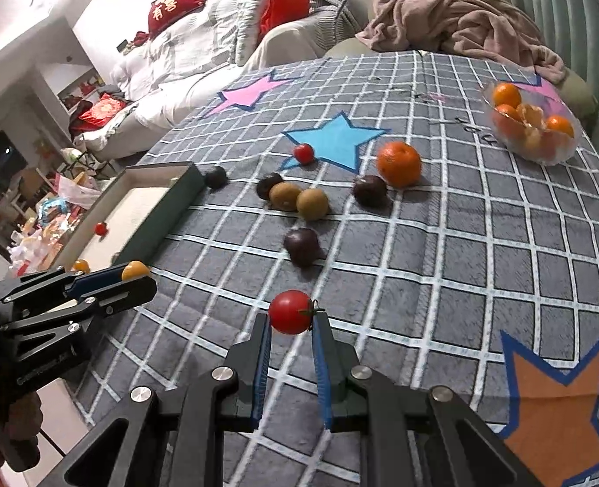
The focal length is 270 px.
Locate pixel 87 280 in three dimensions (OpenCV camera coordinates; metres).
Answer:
(-0.144, 0.024, 0.141)

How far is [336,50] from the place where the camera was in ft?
2.479

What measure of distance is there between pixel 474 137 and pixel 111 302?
352 millimetres

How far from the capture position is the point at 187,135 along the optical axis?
0.456 meters

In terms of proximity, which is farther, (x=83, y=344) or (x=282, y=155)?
(x=282, y=155)

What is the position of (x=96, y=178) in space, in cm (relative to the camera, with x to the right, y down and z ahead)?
(-217.1, -73.4, 223.6)

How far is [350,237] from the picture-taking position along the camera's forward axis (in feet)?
0.655

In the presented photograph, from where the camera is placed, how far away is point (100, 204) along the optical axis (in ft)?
1.164

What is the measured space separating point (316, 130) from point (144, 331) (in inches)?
11.42

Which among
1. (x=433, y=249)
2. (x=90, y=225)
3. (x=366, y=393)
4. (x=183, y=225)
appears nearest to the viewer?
(x=366, y=393)

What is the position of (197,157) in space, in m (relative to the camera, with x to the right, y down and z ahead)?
(-0.154, -0.132, 0.373)

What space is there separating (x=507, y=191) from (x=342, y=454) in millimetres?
233

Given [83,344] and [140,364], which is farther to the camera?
[140,364]

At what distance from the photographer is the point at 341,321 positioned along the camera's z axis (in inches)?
6.37

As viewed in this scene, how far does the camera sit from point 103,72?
82.60 inches

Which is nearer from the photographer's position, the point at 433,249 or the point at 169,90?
the point at 433,249

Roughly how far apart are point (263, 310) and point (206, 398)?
0.409 ft

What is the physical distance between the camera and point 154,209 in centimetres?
25.3

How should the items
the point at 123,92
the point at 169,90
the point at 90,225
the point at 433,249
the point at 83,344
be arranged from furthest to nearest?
1. the point at 123,92
2. the point at 169,90
3. the point at 90,225
4. the point at 433,249
5. the point at 83,344

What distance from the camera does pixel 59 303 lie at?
0.432 feet

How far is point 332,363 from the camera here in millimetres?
79

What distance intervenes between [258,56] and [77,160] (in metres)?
2.129

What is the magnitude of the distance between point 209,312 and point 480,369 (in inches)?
7.56
